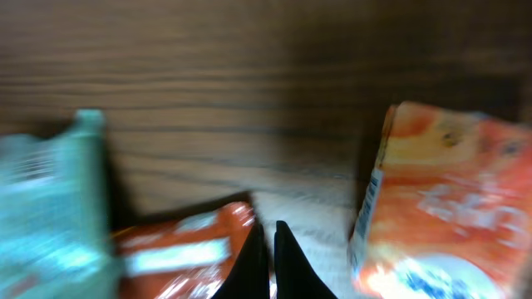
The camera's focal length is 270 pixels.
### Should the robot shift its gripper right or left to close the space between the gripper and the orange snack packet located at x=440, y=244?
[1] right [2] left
1

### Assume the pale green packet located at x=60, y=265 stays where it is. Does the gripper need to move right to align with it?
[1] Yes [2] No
2

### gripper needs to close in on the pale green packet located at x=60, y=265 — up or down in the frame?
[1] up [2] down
2

